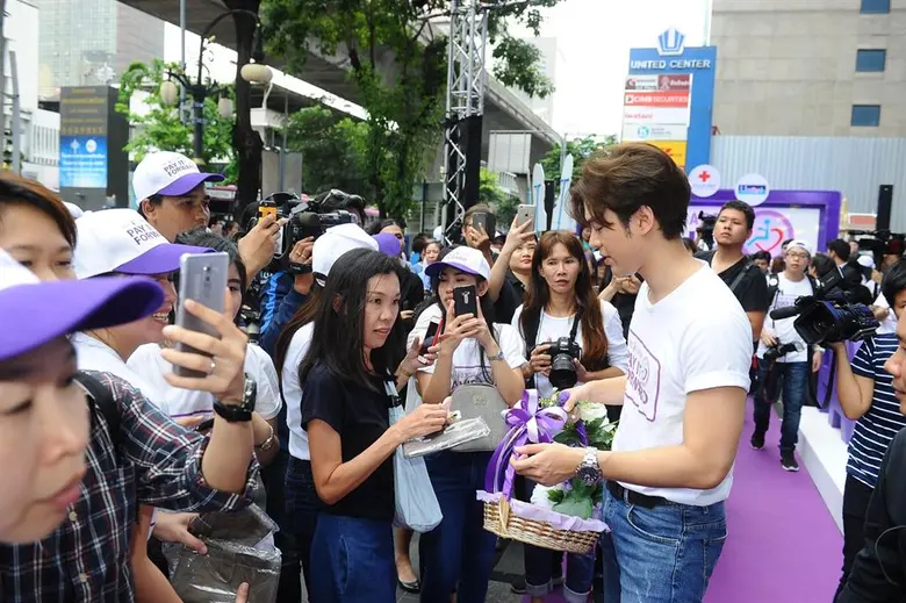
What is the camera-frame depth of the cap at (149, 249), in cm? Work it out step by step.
Opposite edges: (74, 256), (211, 250)
Actual span across the view ≈ 25.7 cm
Span in pixels = √((211 - 74)² + (256 - 250)²) = 137 px
Focal length ≈ 780 px
Distance = focal length · actual span / span in pixels = 780 · 25.7 / 137 = 146.3 cm
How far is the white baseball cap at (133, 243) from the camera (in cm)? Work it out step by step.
Opposite edges: (74, 256), (210, 249)
Actual span across the view ≈ 25.6 cm
Span in pixels = √((210 - 74)² + (256 - 249)²) = 136 px
Distance = focal length · actual span / span in pixels = 780 · 25.6 / 136 = 146.8 cm
